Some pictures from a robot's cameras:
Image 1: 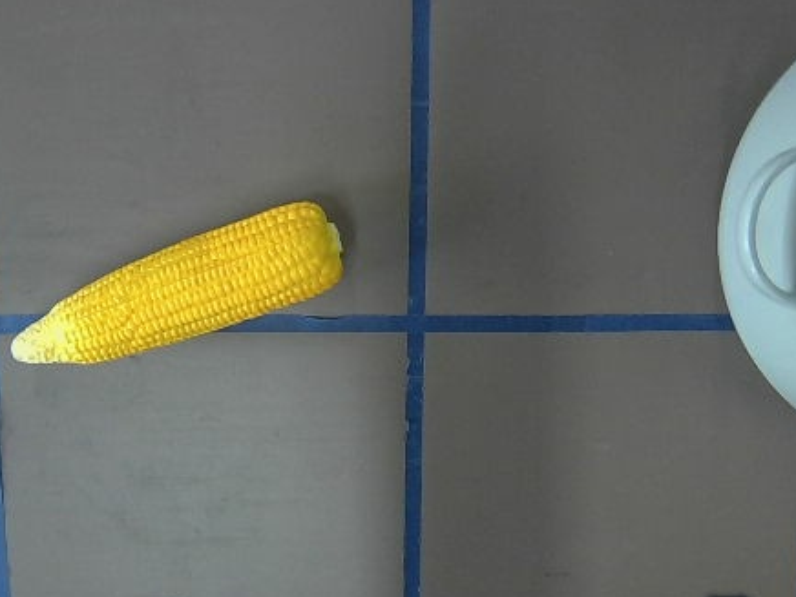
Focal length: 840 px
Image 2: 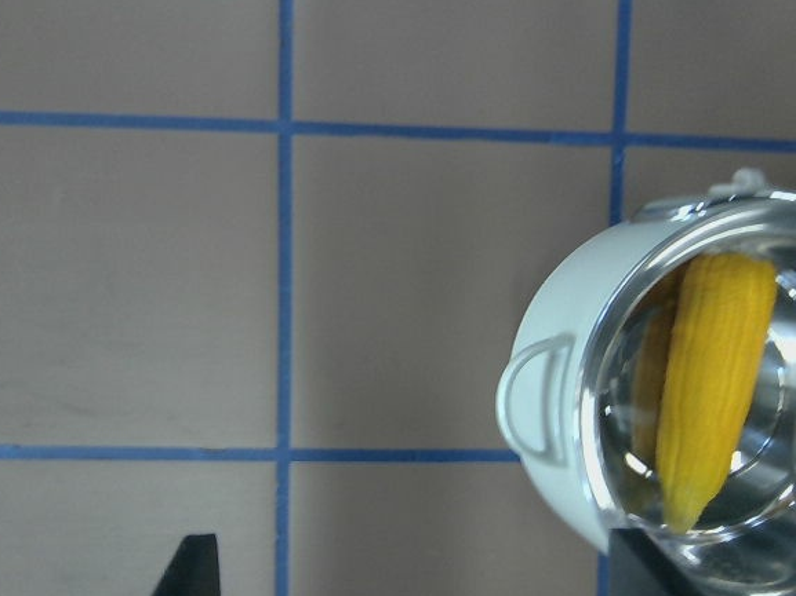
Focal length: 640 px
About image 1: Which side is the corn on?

left

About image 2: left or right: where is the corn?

right

